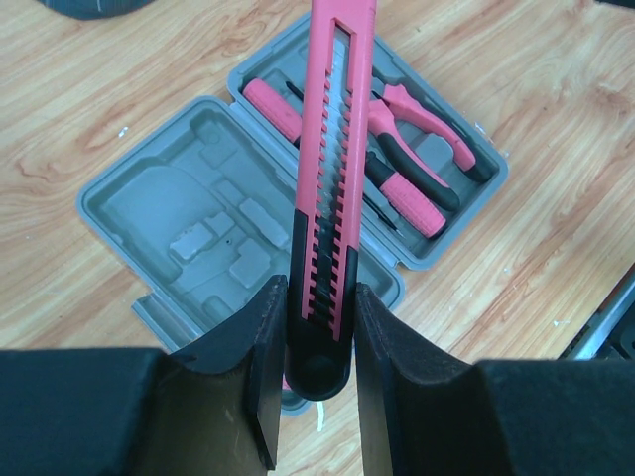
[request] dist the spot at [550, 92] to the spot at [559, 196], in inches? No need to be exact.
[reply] 4 in
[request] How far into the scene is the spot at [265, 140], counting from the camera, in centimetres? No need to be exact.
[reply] 28 cm
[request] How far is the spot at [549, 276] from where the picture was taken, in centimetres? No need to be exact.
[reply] 32 cm
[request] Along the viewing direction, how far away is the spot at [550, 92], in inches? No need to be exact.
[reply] 14 in
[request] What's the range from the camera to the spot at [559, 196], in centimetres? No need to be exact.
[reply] 33 cm
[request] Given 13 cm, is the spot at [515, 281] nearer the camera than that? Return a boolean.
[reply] False
